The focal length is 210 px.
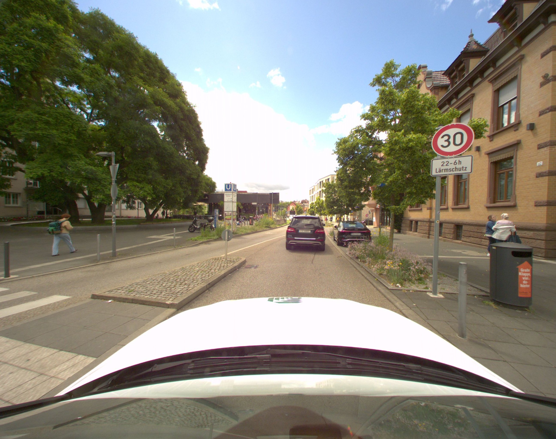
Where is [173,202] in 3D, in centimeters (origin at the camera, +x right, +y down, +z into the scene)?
(-993, -147, 1901)

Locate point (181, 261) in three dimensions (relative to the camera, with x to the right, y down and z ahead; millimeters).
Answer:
(-3586, 1508, 7421)

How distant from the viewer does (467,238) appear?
37.8 feet

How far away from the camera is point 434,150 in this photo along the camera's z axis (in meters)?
3.97

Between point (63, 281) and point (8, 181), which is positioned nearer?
point (63, 281)

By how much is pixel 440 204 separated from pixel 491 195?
4.63 metres

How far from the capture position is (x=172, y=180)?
698 inches

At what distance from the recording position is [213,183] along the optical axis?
30.3 m

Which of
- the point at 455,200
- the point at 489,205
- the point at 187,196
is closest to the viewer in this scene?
the point at 489,205

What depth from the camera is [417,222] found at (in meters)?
17.8

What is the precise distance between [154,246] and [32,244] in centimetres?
517

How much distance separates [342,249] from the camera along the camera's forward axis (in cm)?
1027

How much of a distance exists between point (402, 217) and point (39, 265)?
24.8 metres

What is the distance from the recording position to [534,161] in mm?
8066

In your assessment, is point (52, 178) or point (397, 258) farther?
point (52, 178)

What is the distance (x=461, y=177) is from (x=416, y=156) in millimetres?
10727

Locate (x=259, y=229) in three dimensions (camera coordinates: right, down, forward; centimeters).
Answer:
(-228, 108, 2127)

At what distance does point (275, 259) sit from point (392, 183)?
4.58 metres

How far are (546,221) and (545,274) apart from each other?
13.3ft

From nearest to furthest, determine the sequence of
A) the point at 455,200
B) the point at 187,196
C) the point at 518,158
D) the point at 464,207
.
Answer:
1. the point at 518,158
2. the point at 464,207
3. the point at 455,200
4. the point at 187,196

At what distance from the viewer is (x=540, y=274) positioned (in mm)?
5300

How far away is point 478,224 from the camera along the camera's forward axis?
35.5 feet
